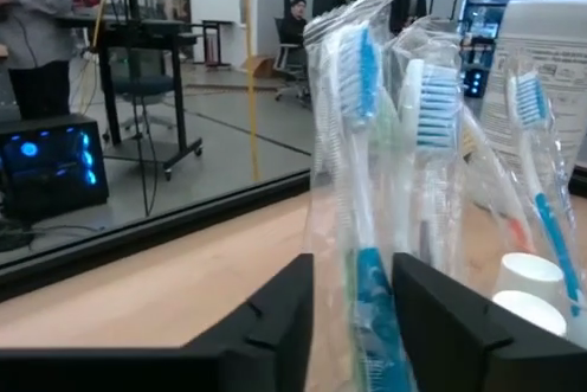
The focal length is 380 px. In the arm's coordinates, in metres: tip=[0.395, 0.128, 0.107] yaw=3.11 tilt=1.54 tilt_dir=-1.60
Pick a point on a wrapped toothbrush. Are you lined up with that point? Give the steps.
Wrapped toothbrush: at (362, 293)
Spot straight below the gripper: (351, 266)
Offset right in the picture ≈ 0.004 m
Offset up in the picture ≈ -0.004 m
Picture right, in the arm's axes = (cos(yaw), sin(yaw)) = (cos(3.11), sin(3.11)) = (-1.000, 0.032)
Picture up, in the arm's axes = (-sin(yaw), cos(yaw)) = (-0.032, -1.000)
Move = offset right × picture right + offset up × picture up = 0.004 × (-1.000, 0.032) + (-0.004) × (-0.032, -1.000) = (-0.004, 0.004) m
New position = tip + move = (0.395, 0.128) + (-0.004, 0.004) = (0.391, 0.132) m
Distance to move = √((-0.004)² + 0.004²) = 0.006 m
Lined up (within 0.02 m)? 0.006 < 0.02, so yes
